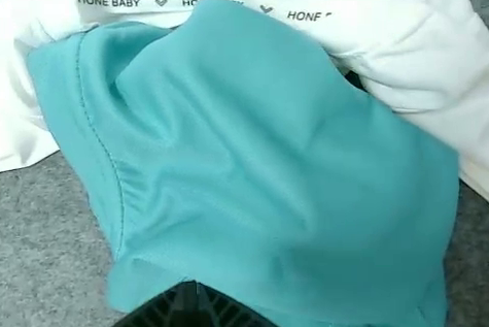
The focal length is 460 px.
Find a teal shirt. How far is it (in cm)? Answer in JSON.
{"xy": [240, 171], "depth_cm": 17.5}
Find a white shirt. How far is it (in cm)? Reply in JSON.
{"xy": [403, 27], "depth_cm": 18.2}
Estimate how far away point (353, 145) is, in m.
0.186
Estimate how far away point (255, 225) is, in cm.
18.0
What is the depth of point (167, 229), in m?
0.209
